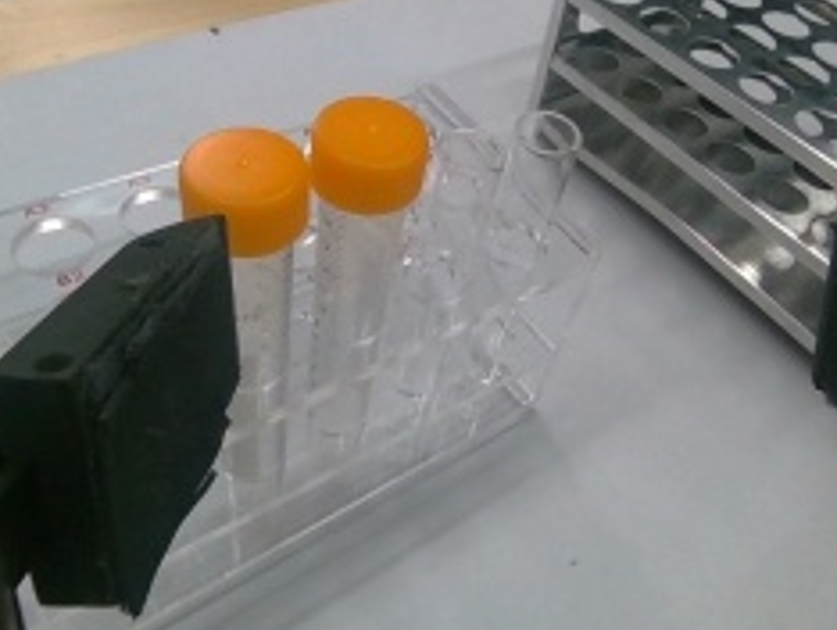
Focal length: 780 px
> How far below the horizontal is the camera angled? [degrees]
50
